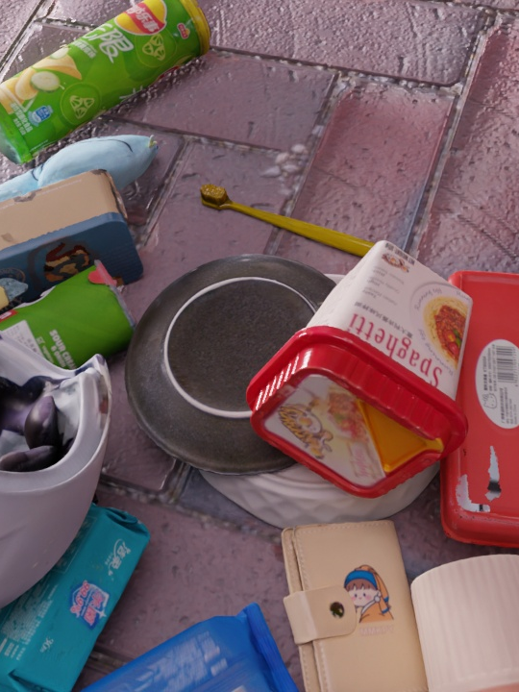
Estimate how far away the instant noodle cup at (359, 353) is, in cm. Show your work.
Edges: (459, 288), (302, 465)
True span ≈ 14.9 cm
Span in the image = √((459 − 302)² + (465 − 288)²) = 237 px
Focal length ≈ 880 px
Distance from the camera = focal length × true span / span in the image = 880 × 14.9 / 237 = 55.3 cm
